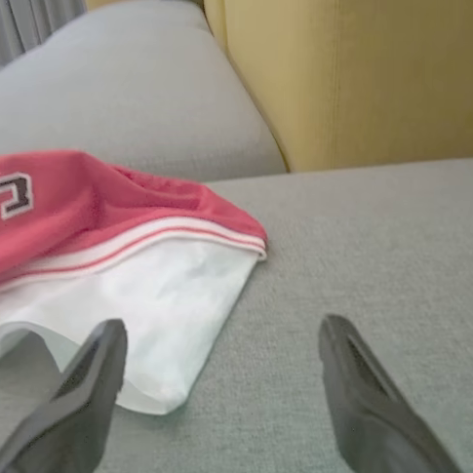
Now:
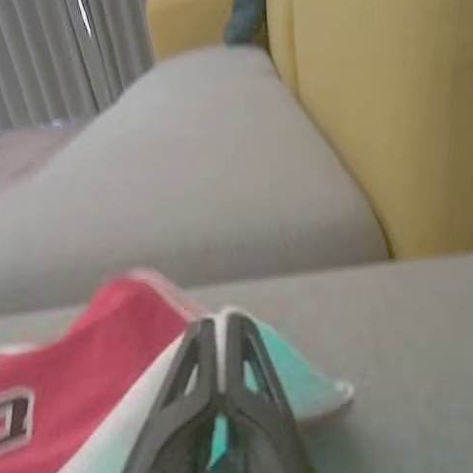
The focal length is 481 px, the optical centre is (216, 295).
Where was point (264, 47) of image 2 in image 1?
[198, 2]
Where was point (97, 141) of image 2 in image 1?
[18, 74]
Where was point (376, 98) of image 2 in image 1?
[282, 34]
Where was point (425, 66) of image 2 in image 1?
out of view
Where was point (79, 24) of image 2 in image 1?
out of view
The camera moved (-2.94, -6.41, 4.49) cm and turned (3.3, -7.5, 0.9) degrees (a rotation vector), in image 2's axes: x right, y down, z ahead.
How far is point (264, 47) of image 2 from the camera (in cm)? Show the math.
In image 1: (198, 2)
Lens distortion: small
With the camera's turn undone = (198, 2) rotated by (-3.3, 7.5, -0.9) degrees = (256, 38)
Shift in y = 38 - 47 = -9 px, too small to triangulate
Depth by eye ~ 213.3 cm
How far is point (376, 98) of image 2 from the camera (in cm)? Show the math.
In image 1: (282, 34)
Lens distortion: small
With the camera's turn undone = (282, 34) rotated by (-3.3, 7.5, -0.9) degrees = (341, 61)
Shift in y = 61 - 98 = -37 px
Pixels from centre = 61 - 295 = -234 px
Depth = (focal length * move down - pixels from centre * move ahead) / shift = (481 * (-6.41) - (-234) * 4.49) / (-37) = (-3083.21 - (-1050.66)) / (-37) = -2032.55 / (-37) = 54.9 cm
